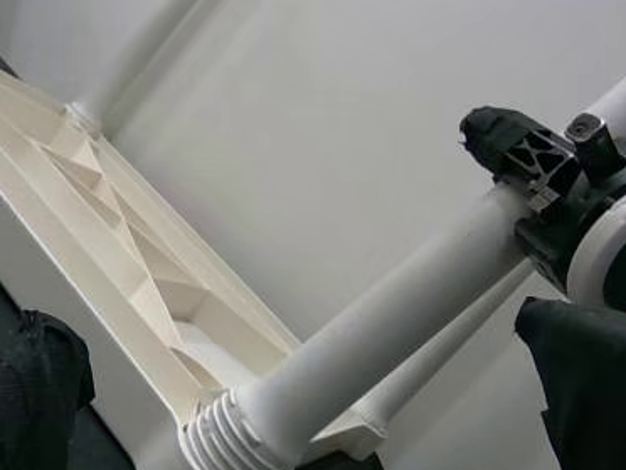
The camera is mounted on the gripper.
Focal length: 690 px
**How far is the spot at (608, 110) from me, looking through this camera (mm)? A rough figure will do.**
312

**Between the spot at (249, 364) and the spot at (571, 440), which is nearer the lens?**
spot at (571, 440)

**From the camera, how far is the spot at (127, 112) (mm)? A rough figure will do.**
798

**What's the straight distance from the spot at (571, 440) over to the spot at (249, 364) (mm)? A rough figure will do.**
523

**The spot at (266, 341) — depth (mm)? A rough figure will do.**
608

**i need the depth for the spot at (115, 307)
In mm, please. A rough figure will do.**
389

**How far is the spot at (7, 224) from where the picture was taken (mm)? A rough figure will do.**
388

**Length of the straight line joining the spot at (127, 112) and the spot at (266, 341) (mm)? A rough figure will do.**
356

